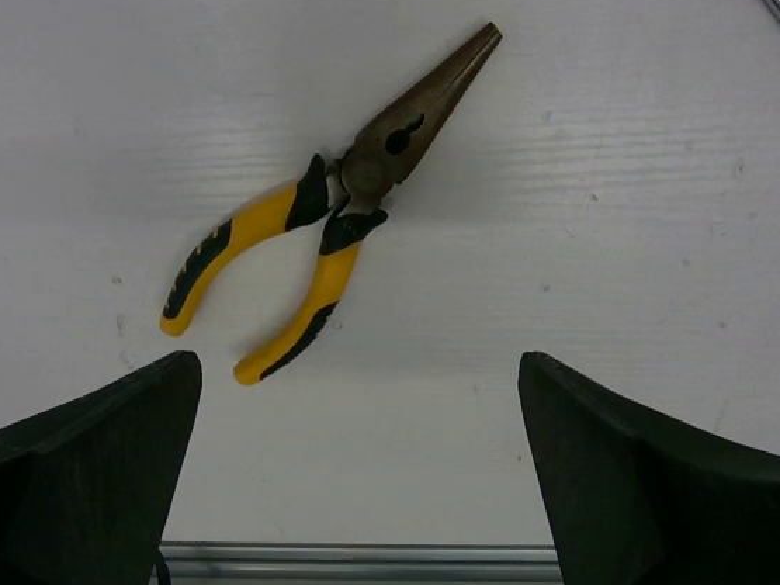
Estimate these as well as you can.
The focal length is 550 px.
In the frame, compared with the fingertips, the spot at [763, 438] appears lower.
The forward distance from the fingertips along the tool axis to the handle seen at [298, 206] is 6.6 centimeters.
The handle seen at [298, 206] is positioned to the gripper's left.
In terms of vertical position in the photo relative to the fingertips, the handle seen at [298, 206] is further up.
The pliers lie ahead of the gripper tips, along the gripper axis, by 6.8 centimeters.
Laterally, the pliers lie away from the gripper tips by 0.6 centimeters left.
